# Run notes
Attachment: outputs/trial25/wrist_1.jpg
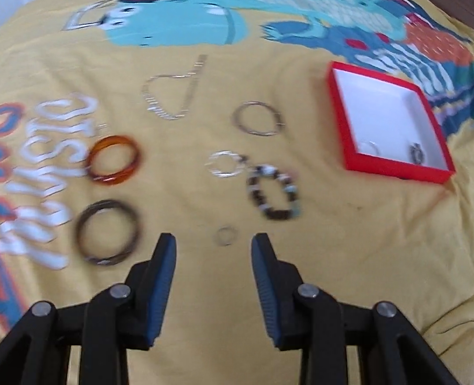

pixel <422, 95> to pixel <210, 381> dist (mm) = 558
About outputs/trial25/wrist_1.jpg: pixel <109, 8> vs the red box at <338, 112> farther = pixel <109, 8>
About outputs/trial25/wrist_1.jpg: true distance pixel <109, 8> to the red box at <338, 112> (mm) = 660
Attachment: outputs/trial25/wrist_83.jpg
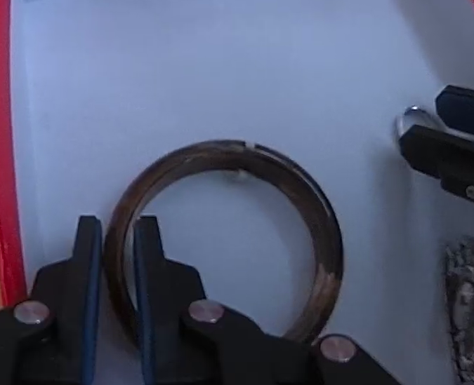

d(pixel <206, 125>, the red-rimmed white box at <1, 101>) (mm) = 70
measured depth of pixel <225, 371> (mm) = 72
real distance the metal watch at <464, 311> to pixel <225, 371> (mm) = 119
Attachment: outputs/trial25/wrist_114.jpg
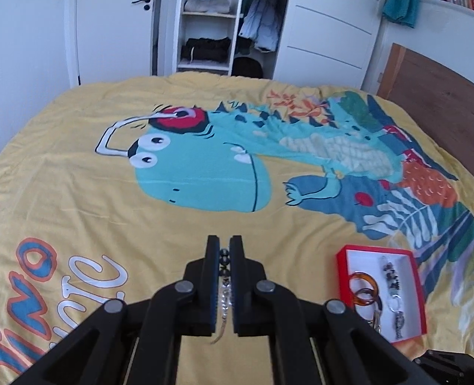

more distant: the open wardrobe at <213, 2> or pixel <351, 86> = pixel <351, 86>
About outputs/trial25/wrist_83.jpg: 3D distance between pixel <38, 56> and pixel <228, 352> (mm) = 122
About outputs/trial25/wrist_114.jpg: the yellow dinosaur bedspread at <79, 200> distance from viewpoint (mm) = 398
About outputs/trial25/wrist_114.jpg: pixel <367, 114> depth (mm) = 909
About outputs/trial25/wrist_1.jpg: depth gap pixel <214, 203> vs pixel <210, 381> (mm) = 99
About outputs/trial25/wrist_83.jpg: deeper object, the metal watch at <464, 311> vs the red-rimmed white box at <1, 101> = metal watch
